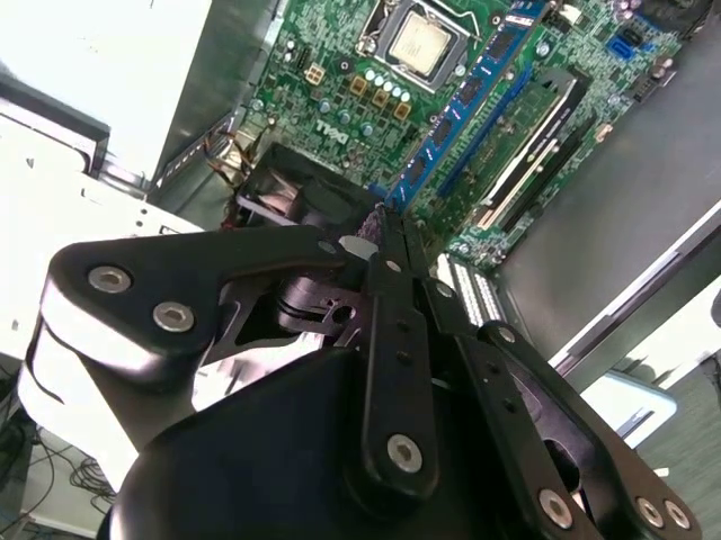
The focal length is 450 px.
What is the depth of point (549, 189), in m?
0.357
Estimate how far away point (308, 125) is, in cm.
33.7
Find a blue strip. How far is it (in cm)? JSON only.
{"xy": [446, 188], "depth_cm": 34.5}
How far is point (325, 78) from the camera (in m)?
0.318
